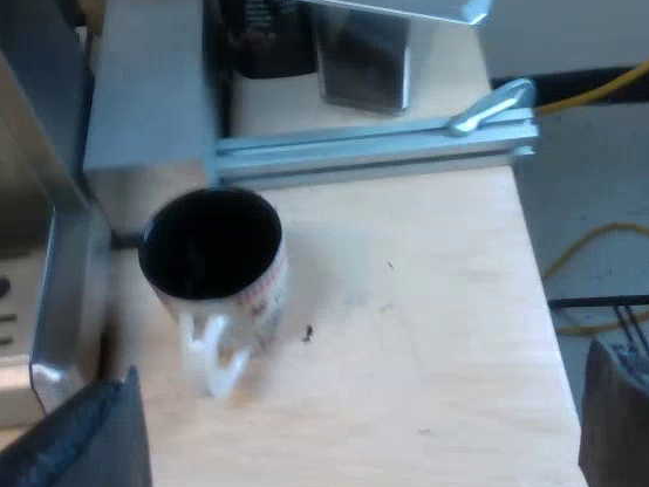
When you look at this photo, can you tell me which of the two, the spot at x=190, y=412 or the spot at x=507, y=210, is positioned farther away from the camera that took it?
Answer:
the spot at x=507, y=210
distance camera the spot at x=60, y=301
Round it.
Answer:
45 cm
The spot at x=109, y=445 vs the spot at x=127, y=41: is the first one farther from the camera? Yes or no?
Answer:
no
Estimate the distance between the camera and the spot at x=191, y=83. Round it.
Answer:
51 cm
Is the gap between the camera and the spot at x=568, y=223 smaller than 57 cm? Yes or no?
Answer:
no
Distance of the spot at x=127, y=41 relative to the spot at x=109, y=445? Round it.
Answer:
50 cm
